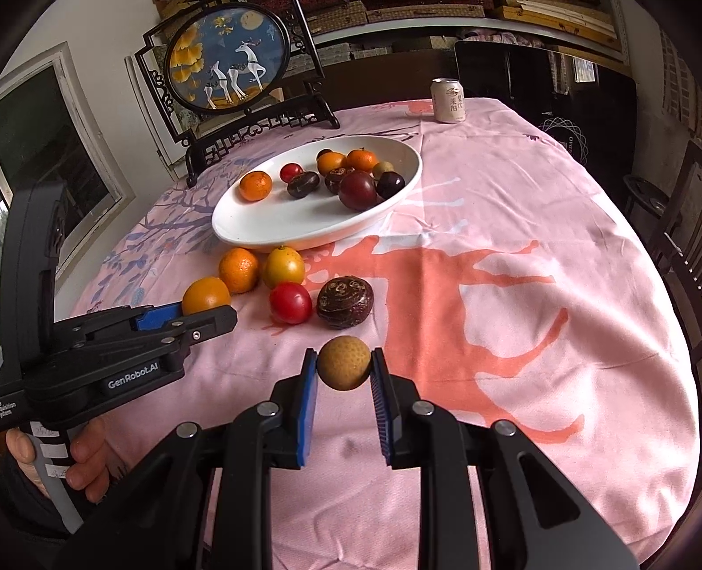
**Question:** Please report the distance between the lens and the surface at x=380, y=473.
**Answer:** 115 millimetres

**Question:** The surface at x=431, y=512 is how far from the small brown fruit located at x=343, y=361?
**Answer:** 74 millimetres

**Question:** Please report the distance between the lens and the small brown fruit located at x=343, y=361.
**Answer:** 109 millimetres

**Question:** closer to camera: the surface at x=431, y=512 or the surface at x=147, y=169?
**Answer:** the surface at x=431, y=512

